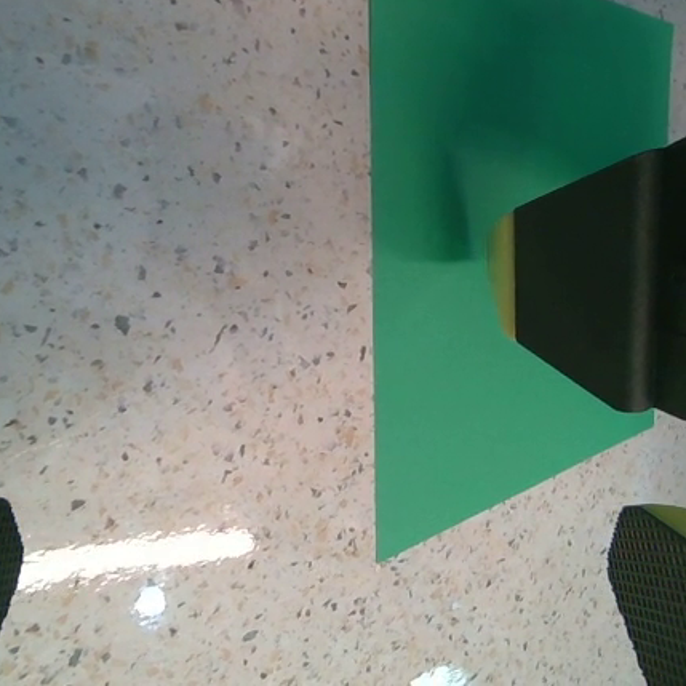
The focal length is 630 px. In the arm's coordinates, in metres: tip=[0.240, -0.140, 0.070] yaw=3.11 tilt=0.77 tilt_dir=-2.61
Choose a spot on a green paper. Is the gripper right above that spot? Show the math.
Green paper: pixel (517, 82)
Spot straight below the gripper: (140, 431)
Error right in the image ≈ 0.139 m
Error up in the image ≈ 0.099 m
Image right, in the arm's axes = (cos(yaw), sin(yaw)) = (cos(3.11), sin(3.11)) = (-1.000, 0.032)
Image up, in the arm's axes = (-sin(yaw), cos(yaw)) = (-0.032, -1.000)
Move = error right × image right + error up × image up = 0.139 × (-1.000, 0.032) + 0.099 × (-0.032, -1.000) = (-0.142, -0.095) m
New position = tip + move = (0.240, -0.140) + (-0.142, -0.095) = (0.098, -0.235) m
Length of the move = √((-0.142)² + (-0.095)²) = 0.171 m
Lined up (within 0.02 m)? 0.171 ≥ 0.02, so no
